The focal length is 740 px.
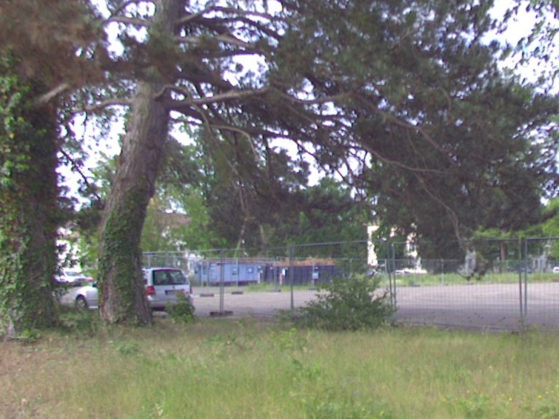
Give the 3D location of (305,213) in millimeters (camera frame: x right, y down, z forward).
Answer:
(755, 111, 20358)

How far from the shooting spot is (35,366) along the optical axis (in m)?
9.50

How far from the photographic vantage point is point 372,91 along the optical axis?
31.8 feet

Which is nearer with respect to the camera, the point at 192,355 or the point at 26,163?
the point at 192,355

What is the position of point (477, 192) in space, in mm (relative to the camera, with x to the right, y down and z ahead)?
(3367, -278, 12292)

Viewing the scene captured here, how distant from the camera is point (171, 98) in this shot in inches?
597

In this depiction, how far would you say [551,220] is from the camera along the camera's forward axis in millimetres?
12786

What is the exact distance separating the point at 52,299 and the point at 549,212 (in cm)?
803

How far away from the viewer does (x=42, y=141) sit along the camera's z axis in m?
12.2

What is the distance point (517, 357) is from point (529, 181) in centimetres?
362

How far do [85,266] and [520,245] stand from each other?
12.5 metres

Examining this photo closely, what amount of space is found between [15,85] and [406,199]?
675cm

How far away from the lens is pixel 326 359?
28.4 feet

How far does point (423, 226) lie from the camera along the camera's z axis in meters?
13.3

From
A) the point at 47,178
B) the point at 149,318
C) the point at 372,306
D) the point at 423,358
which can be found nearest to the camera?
the point at 423,358

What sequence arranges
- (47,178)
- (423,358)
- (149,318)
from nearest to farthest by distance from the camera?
(423,358) < (47,178) < (149,318)

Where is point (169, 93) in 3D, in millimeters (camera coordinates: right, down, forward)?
(-2070, -2154, 14755)

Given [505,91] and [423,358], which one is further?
[505,91]

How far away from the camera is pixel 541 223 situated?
12.7 metres

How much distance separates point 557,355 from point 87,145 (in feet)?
46.5

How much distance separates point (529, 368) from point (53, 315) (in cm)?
732

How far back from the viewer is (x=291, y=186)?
20.2 metres
